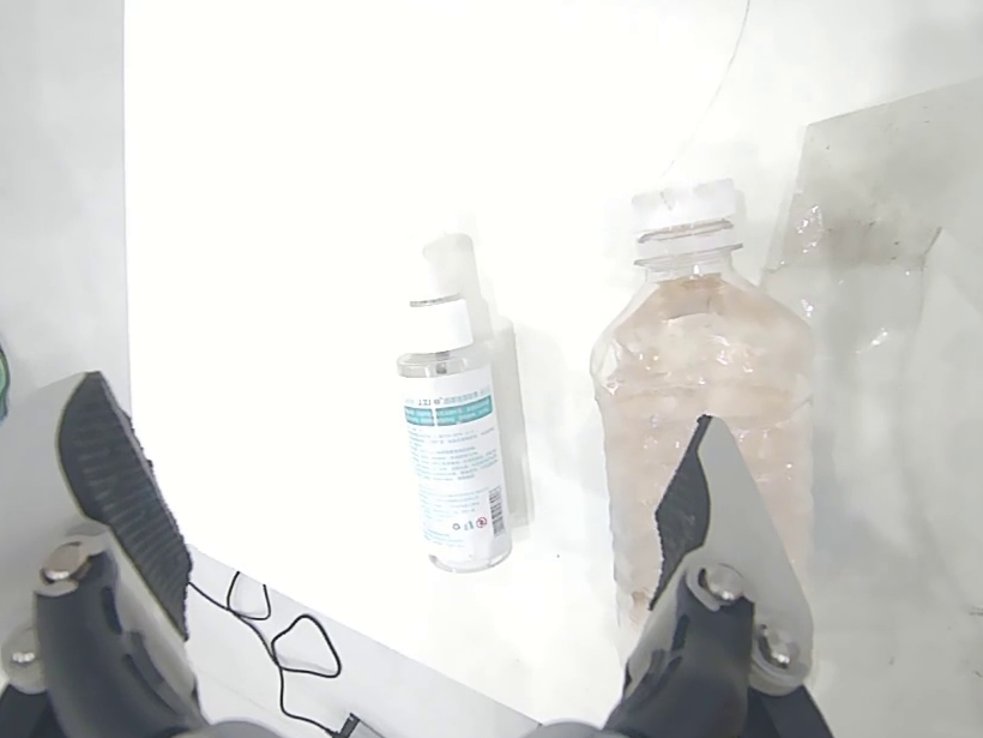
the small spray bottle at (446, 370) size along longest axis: 13.1 centimetres
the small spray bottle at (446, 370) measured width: 3.6 centimetres
